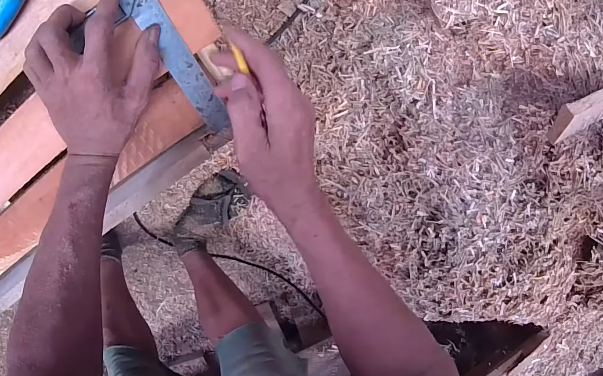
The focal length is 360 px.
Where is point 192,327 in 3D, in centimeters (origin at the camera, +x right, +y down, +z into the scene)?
(-33.7, 43.9, 101.5)

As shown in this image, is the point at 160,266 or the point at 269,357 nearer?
the point at 269,357

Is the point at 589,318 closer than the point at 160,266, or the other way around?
the point at 589,318

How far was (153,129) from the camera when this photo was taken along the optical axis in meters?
0.400

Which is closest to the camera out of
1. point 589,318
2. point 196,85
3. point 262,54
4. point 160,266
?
point 262,54

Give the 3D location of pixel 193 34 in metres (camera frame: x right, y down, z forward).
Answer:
(-0.107, -0.152, 0.318)

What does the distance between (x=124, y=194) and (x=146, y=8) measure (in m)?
0.229

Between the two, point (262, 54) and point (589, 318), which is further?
point (589, 318)

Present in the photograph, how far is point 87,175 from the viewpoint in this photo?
281 mm

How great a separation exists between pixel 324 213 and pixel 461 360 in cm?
61.3

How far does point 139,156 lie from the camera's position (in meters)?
0.406

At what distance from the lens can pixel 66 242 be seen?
25.2 centimetres

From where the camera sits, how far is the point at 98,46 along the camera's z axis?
0.239 m

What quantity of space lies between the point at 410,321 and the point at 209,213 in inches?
22.55

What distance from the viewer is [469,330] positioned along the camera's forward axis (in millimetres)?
766

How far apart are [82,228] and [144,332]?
18.56 inches

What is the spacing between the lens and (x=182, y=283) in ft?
3.295

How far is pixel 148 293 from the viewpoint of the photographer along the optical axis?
3.162ft

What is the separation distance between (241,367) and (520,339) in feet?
1.916

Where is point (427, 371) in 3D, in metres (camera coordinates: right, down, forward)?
(0.128, 0.187, 0.310)

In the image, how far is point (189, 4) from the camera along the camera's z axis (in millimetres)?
295

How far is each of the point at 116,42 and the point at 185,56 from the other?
2.84 inches

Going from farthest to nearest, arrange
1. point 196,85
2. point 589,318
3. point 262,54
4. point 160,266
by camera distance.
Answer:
point 160,266 → point 589,318 → point 196,85 → point 262,54
